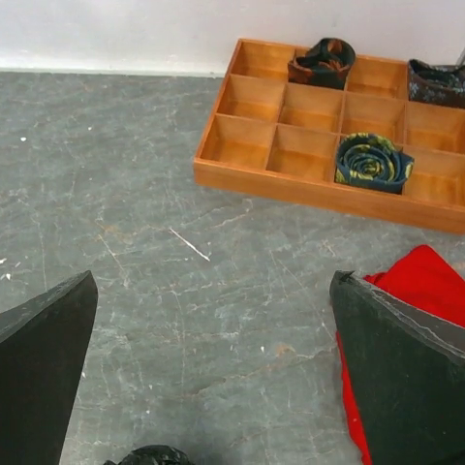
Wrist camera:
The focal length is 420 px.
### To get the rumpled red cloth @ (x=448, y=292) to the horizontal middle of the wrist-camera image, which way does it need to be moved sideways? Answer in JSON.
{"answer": "left"}

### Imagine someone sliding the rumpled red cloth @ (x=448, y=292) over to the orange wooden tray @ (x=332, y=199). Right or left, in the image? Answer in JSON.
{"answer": "left"}

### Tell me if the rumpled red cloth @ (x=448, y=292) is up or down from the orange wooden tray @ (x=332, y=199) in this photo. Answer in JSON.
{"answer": "down"}

